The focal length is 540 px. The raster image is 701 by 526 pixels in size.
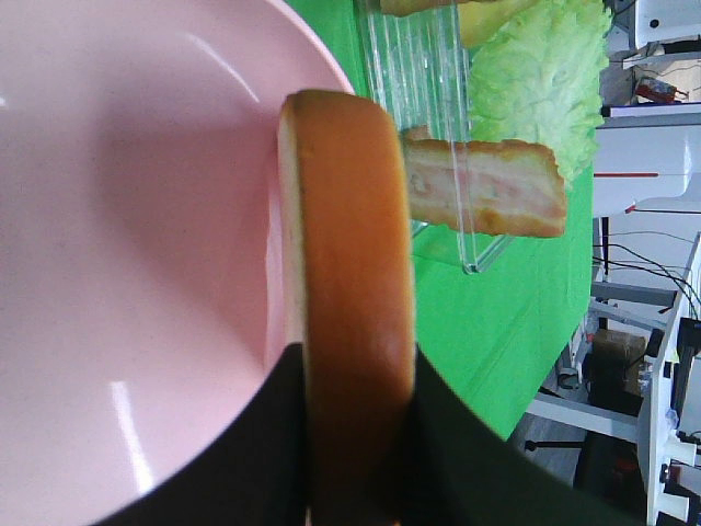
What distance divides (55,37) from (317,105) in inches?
3.24

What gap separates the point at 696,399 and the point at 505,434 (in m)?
2.28

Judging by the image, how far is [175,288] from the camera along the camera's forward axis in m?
0.18

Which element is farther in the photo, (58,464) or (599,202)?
(599,202)

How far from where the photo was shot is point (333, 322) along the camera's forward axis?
0.09m

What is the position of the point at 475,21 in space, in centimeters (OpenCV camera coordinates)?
(7.4, -12.6, 31.5)

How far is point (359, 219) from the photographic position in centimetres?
8.9

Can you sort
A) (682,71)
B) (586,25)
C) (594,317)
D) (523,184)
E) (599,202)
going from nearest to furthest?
(523,184)
(586,25)
(599,202)
(594,317)
(682,71)

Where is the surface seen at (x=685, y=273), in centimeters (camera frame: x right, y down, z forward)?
(123.6, 12.6, 200.4)

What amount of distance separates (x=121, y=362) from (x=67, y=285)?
0.03 metres

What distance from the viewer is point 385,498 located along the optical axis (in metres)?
0.09

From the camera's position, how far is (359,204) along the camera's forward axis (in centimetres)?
9.0

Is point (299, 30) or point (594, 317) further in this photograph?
point (594, 317)

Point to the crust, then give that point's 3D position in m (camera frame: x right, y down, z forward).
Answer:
(345, 240), at (0.000, 0.000, 0.088)

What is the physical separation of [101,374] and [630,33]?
3312 millimetres

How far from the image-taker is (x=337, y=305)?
3.42 inches

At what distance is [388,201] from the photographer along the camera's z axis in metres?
0.09

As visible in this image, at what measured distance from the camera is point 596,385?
3.08m
